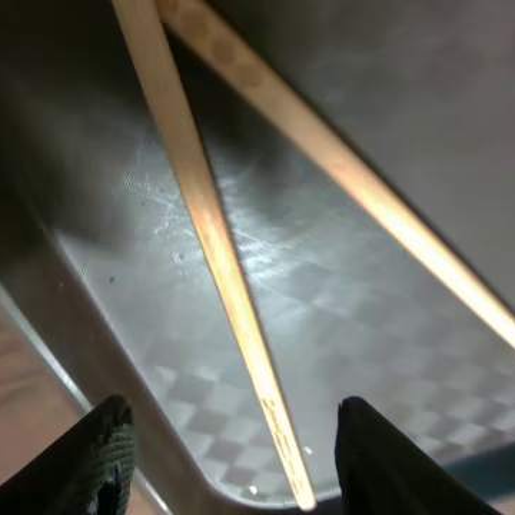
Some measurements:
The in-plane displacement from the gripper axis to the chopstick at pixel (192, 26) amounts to 0.7 centimeters left and 7.3 centimeters up.
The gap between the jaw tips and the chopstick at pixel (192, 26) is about 8.3 centimeters.
